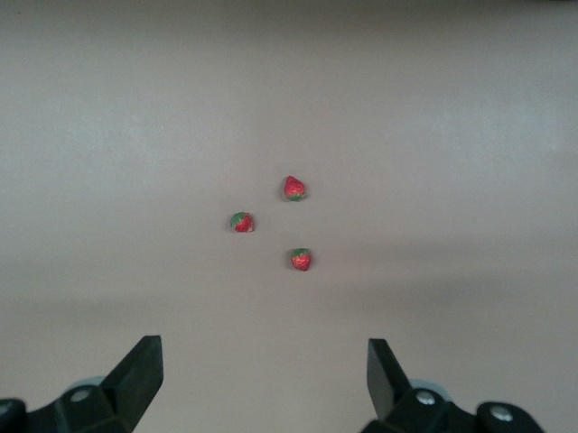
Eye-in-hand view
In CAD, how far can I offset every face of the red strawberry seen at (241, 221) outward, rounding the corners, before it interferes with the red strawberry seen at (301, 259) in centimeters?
7.2
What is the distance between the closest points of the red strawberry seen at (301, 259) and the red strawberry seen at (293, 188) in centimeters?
7.4
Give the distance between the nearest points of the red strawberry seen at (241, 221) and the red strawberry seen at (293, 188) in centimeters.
6.3
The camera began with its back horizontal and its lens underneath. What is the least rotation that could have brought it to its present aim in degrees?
7
